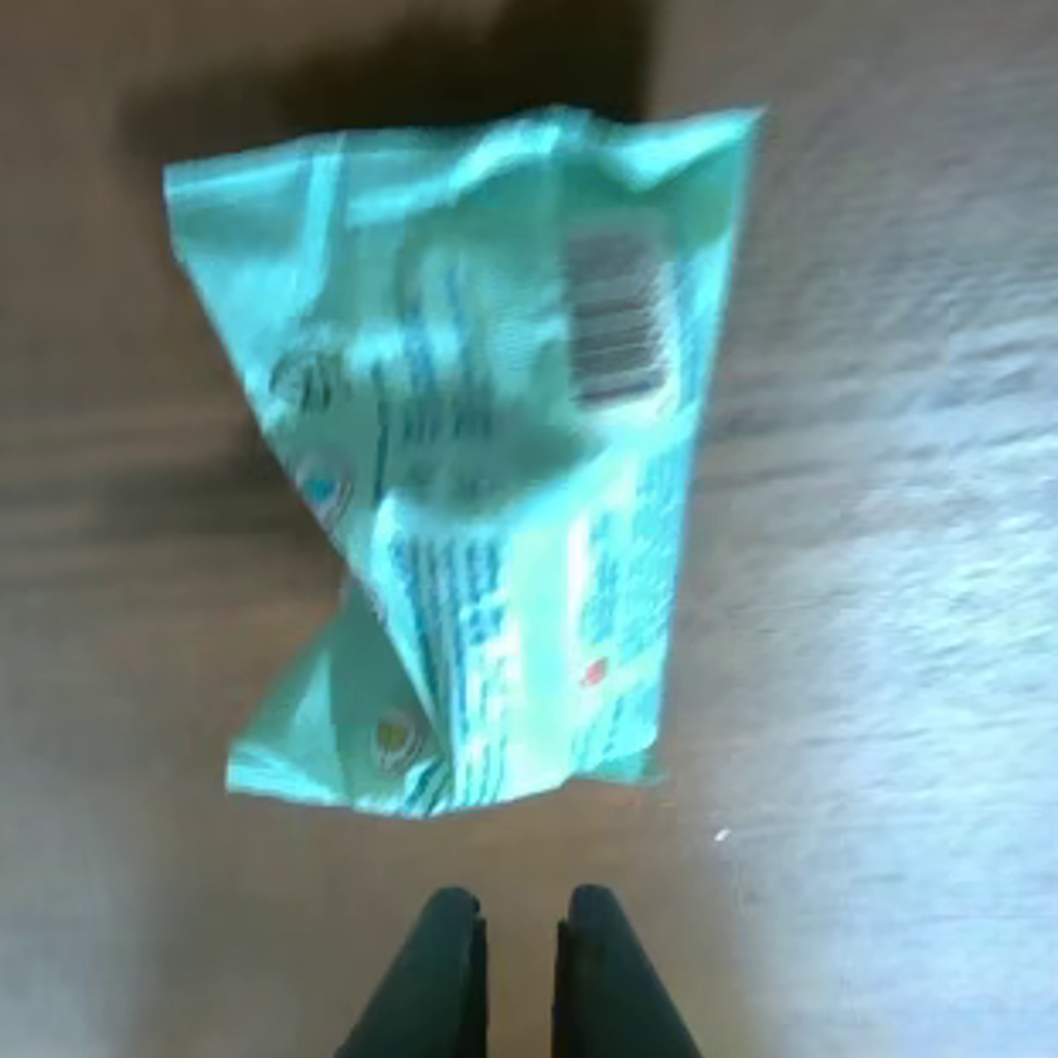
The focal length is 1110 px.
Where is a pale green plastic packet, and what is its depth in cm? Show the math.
Position in the image: (464, 280)
Endpoints: (459, 130), (529, 793)
Apparent size = sqrt((529 - 459)**2 + (793 - 130)**2) = 667 px
True size ~ 9.7 cm
Depth = focal length * true size / apparent size = 1110 * 9.7 / 667 = 16.1 cm
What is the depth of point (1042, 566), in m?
0.220
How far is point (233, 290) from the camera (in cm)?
15.9
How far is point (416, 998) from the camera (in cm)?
7.3
